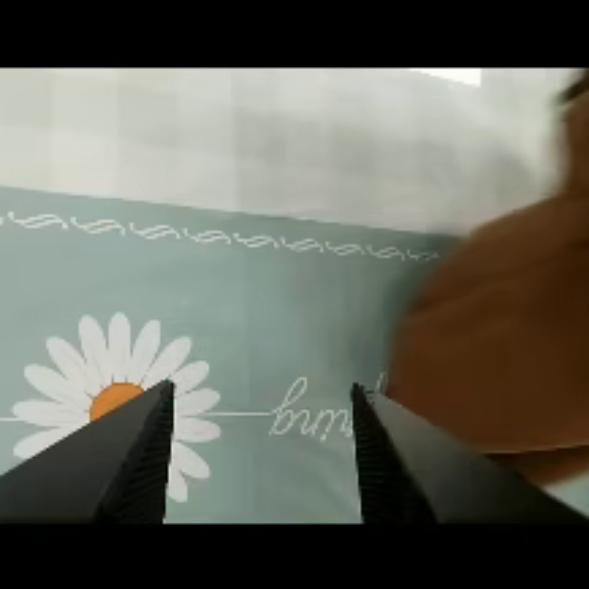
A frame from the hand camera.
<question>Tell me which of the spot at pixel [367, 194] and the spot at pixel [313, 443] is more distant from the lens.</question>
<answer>My answer is the spot at pixel [367, 194].</answer>
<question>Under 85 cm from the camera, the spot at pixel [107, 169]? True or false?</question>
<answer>true</answer>
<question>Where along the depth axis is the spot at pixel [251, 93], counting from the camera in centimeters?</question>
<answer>It's about 46.0 cm away.</answer>
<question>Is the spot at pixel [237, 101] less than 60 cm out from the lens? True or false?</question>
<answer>true</answer>
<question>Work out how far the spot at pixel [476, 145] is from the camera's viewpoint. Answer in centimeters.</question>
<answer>About 55.0 cm from the camera.</answer>
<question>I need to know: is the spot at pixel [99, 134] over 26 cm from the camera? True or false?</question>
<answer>true</answer>
